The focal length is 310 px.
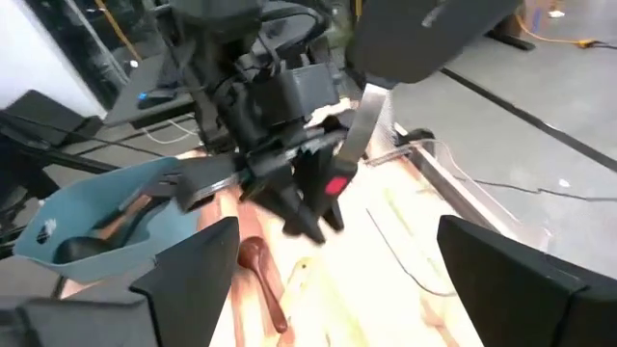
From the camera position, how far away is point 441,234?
4.17 inches

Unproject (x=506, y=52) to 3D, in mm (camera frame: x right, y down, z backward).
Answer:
(1780, -1116, -2862)

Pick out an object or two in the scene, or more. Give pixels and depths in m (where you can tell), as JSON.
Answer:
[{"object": "silvery shank", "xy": [362, 124], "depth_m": 0.223}, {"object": "black turner", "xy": [386, 58]}]

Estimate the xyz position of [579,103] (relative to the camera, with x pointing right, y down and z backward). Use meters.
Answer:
(1.790, -0.469, -2.082)

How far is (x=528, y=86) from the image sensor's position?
7.767ft

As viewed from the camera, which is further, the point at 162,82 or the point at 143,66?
the point at 143,66

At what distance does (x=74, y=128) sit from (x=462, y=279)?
3834 millimetres

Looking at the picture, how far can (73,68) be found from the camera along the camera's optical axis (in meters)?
3.030

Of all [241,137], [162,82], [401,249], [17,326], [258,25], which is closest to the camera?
[17,326]

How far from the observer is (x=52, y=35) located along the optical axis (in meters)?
2.864

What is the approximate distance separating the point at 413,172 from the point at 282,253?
0.308 m

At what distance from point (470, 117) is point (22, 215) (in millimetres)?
3402

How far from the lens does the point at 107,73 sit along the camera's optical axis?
3.227 metres

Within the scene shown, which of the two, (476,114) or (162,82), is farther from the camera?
(476,114)

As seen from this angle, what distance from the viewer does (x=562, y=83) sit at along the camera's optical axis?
2304 mm

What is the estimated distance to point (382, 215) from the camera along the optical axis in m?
0.572

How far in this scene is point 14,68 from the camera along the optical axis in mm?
2768

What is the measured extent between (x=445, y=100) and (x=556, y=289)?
2671mm
